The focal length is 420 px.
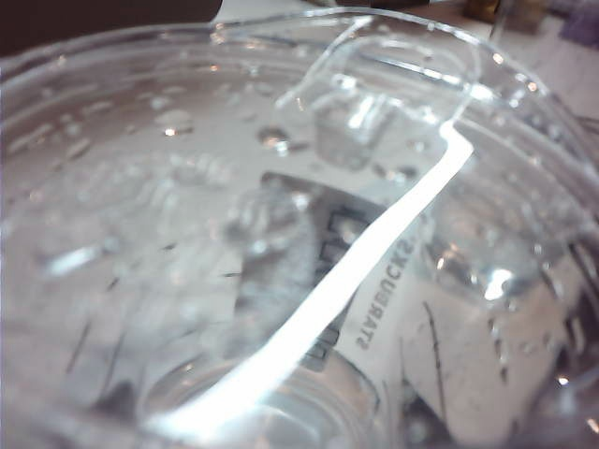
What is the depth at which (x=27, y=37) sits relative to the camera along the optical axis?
1.022ft

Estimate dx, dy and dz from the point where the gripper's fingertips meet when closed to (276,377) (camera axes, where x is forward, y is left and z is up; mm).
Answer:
(87, 4, -27)

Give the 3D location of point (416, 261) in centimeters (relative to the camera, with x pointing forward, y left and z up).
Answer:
(25.2, -6.4, -2.1)

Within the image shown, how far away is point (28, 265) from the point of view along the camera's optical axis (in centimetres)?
20.6

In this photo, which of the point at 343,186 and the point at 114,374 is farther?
the point at 343,186

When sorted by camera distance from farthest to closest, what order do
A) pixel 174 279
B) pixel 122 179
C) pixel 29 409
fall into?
pixel 122 179 > pixel 174 279 > pixel 29 409

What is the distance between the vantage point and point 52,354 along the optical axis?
0.175 m

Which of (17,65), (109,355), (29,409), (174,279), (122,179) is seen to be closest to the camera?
(29,409)

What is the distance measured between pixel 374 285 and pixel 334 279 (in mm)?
22

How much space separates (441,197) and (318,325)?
0.155 metres

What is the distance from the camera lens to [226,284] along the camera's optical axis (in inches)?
8.46

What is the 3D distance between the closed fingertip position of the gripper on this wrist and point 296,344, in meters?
0.103

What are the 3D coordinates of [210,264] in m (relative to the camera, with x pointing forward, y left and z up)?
(0.224, 0.051, -0.020)

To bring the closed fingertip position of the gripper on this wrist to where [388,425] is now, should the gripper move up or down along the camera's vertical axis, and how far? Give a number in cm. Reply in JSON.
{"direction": "down", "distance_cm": 4.3}

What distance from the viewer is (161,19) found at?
0.398 metres

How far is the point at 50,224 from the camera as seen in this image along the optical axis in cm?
23.1

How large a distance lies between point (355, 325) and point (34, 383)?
13.7 cm

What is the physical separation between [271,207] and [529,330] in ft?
0.525

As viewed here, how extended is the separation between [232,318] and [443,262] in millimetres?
131

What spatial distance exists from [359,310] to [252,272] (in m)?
0.059

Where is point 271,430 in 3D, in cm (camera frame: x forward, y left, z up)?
(16.3, 1.4, -7.8)

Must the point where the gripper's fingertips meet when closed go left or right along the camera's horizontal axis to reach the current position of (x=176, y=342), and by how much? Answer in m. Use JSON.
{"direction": "left", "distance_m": 0.049}

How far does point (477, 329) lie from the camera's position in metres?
0.222

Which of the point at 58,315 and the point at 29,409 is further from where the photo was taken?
the point at 58,315

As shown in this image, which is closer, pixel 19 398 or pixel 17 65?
pixel 19 398

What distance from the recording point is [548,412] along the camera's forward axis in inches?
7.19

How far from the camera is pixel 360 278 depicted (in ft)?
0.769
